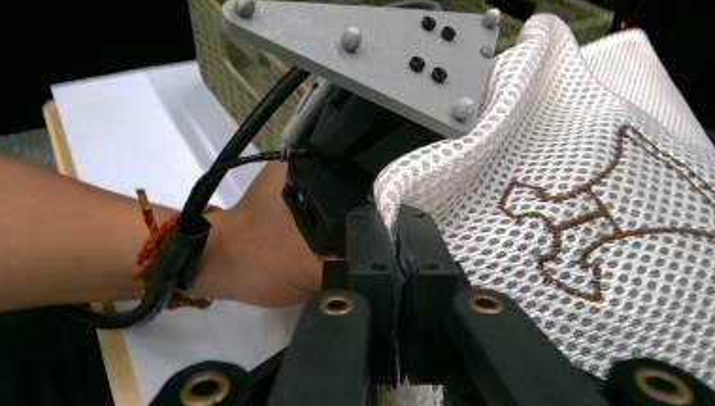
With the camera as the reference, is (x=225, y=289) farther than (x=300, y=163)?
Yes

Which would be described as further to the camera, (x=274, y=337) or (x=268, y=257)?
(x=274, y=337)

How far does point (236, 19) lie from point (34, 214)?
18.1 centimetres

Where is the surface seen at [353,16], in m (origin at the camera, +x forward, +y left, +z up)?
(0.115, 0.001, 0.052)

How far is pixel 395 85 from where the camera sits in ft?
0.38

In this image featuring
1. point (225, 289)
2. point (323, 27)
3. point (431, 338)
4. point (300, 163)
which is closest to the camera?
point (431, 338)

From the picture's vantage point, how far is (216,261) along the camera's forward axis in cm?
20.6

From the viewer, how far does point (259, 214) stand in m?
0.19

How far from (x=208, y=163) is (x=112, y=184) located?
0.09 metres

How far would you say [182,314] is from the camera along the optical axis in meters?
0.29

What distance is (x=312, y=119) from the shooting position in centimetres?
15.0

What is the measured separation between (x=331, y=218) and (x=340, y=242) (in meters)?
0.02

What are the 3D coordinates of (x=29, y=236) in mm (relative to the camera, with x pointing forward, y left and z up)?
(205, 168, -17)

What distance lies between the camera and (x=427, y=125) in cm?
12.3

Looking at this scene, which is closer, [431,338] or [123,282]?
[431,338]

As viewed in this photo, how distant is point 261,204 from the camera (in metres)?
0.19

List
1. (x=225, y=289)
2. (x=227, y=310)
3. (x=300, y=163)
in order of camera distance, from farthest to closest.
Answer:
1. (x=227, y=310)
2. (x=225, y=289)
3. (x=300, y=163)

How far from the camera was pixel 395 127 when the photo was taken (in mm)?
133

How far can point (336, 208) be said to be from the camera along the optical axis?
0.15 m

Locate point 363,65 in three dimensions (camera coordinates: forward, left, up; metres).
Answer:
(0.111, -0.001, 0.037)

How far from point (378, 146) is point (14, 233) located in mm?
196

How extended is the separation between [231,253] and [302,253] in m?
0.05

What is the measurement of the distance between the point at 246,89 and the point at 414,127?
11.47 inches
